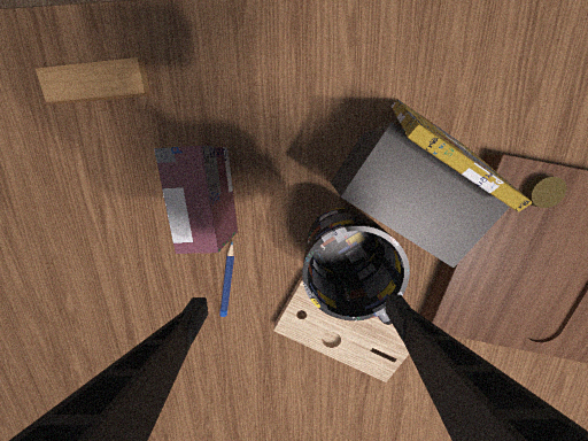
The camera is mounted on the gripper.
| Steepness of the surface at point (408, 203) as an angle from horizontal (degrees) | 0 |
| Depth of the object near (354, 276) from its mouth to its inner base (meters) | 0.06 |
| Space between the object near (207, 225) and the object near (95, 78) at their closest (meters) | 0.05 |
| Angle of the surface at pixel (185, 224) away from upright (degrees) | 90 |
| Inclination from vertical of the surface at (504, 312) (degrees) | 90 |
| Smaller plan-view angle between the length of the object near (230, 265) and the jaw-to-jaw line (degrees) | 78 |
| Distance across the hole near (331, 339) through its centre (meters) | 0.02 |
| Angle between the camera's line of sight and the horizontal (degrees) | 74 |
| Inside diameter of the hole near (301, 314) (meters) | 0.01 |
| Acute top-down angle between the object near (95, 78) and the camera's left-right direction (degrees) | 4 |
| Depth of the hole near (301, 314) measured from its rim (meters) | 0.01 |
